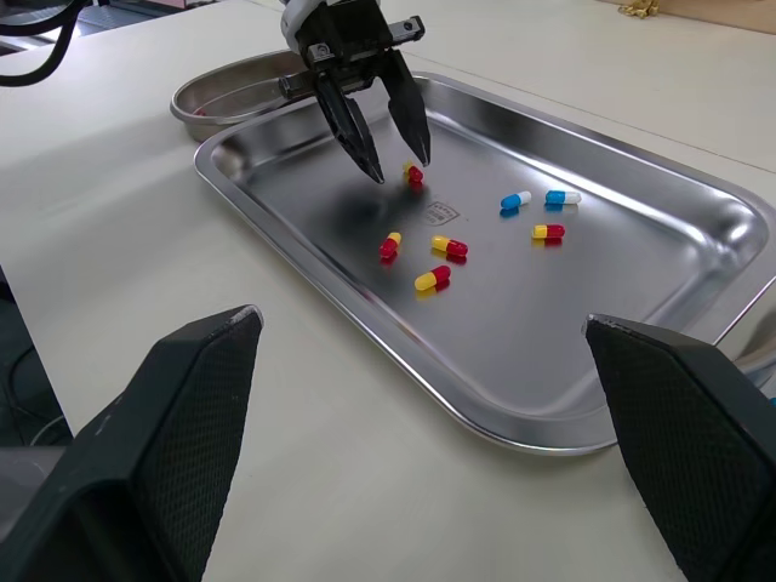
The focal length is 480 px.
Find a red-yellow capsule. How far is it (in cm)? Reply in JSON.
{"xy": [438, 275], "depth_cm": 23.7}
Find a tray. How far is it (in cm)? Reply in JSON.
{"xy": [667, 247], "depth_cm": 24.7}
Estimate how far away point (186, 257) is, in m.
0.273
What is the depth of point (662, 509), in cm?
7.5
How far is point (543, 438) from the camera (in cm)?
15.0
